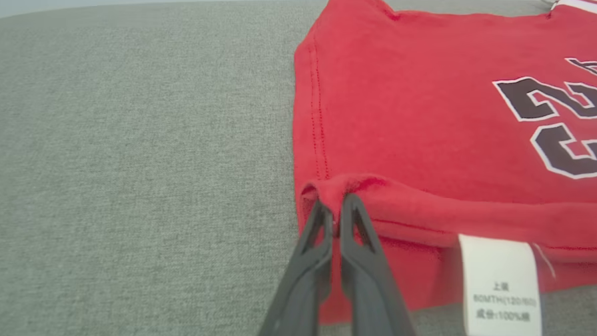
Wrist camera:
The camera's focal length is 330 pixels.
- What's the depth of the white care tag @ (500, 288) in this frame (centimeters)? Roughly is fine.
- 10 cm
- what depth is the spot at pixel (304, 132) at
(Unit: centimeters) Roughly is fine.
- 19 cm
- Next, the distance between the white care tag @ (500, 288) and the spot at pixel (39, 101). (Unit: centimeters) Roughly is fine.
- 29 cm
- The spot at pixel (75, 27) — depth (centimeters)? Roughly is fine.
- 31 cm
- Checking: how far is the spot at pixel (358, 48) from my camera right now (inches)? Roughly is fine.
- 10 in
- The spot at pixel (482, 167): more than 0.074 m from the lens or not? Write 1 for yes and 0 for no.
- 1
